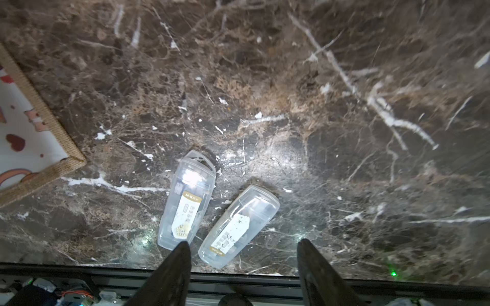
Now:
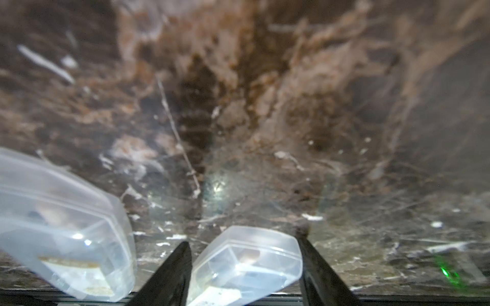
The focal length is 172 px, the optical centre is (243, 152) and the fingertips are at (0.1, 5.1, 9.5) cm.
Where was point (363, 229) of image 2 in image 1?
[310, 200]
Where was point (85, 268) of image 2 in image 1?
[195, 201]
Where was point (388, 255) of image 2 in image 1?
[329, 224]
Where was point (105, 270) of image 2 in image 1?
[200, 205]
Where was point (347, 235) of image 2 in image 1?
[304, 204]
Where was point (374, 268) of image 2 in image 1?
[327, 238]
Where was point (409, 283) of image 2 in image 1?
[354, 260]
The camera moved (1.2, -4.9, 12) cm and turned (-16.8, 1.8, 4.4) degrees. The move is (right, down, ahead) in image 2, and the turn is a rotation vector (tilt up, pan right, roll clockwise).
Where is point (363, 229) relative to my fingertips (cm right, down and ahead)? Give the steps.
Same point in image 1: (310, 200)
Lens distortion: small
With the camera's turn undone = (310, 200) rotated by (16.8, -1.8, -4.4) degrees = (303, 143)
Disparity in y = 143 − 229 = -86 px
Pixels from centre = 143 − 152 = -9 px
Depth = (focal length × move down − pixels from centre × move ahead) ÷ disparity = (172 × (-4.9) − (-9) × 12) ÷ (-86) = (-842.8 − (-108)) ÷ (-86) = -734.8 ÷ (-86) = 8.5 cm
Right of the camera ≈ 6.0 cm
Down from the camera ≈ 3.6 cm
From the fingertips = (right, down, depth) − fingertips = (6.0, 3.6, 8.5) − (0.1, 5.1, 9.5) = (5.9, -1.5, -1.0) cm
Would the fingertips close on that exact spot? no
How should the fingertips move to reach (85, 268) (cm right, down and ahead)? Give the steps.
Same point in image 1: (195, 201)
Lens distortion: small
With the camera's turn undone = (195, 201) rotated by (16.8, -1.8, -4.4) degrees = (193, 153)
Disparity in y = 153 − 268 = -115 px
Pixels from centre = 153 − 152 = 1 px
Depth = (focal length × move down − pixels from centre × move ahead) ÷ disparity = (172 × (-4.9) − 1 × 12) ÷ (-115) = (-842.8 − 12) ÷ (-115) = -854.8 ÷ (-115) = 7.4 cm
Right of the camera ≈ -6.9 cm
Down from the camera ≈ 4.7 cm
From the fingertips = (right, down, depth) − fingertips = (-6.9, 4.7, 7.4) − (0.1, 5.1, 9.5) = (-7.0, -0.4, -2.1) cm
Would the fingertips close on that exact spot? no
